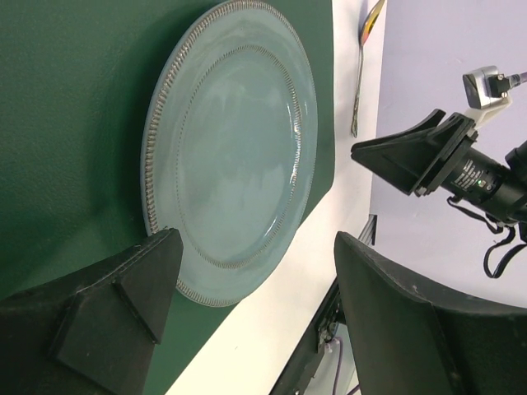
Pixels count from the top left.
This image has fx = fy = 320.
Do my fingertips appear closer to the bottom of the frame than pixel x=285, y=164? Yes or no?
Yes
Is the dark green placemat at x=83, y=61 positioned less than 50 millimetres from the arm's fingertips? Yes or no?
No
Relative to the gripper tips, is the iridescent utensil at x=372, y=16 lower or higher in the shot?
Higher
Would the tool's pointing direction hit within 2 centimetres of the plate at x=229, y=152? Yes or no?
No
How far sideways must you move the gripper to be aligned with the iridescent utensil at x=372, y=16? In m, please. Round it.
0.15 metres right
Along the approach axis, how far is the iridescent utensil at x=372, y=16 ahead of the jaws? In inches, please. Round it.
16 inches
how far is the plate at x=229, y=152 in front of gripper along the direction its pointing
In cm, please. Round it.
9 centimetres
